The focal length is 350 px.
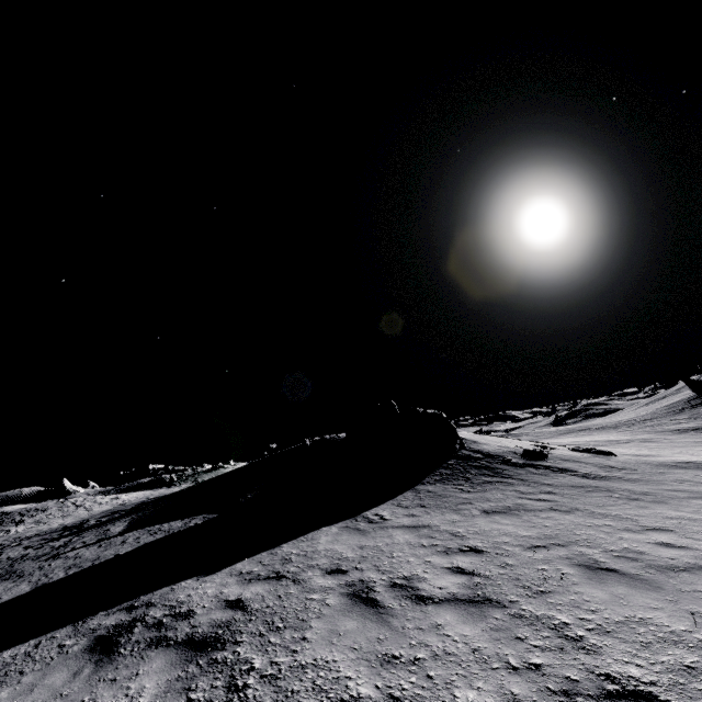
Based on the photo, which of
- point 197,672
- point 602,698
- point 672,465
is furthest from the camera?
point 672,465

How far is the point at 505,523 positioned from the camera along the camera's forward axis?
8.98m

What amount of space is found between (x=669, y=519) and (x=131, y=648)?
11253 mm

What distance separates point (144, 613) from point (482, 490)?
34.5 feet

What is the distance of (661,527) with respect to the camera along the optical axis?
7.79 meters

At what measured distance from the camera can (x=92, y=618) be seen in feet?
21.9

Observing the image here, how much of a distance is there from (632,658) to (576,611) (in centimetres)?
103

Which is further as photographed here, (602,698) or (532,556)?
(532,556)

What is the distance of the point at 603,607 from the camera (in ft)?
16.3

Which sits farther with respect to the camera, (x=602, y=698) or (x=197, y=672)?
(x=197, y=672)

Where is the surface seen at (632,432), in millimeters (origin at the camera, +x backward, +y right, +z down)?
(-37750, 30259, 8789)

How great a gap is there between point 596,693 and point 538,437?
5832 centimetres

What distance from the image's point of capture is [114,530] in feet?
49.2

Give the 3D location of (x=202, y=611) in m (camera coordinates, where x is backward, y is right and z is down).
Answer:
(-6.22, -2.63, 4.62)

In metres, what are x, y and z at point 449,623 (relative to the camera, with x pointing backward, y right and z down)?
(-4.94, 1.38, 3.83)

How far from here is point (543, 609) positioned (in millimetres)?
5051

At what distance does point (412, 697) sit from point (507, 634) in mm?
1645

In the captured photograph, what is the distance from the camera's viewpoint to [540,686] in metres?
3.66

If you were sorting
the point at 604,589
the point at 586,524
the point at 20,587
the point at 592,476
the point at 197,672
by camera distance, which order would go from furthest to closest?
the point at 592,476
the point at 20,587
the point at 586,524
the point at 604,589
the point at 197,672

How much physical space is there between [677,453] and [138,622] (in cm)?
2682

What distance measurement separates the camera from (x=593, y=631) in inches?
175

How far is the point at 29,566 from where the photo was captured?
1160 cm

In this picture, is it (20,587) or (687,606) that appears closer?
(687,606)
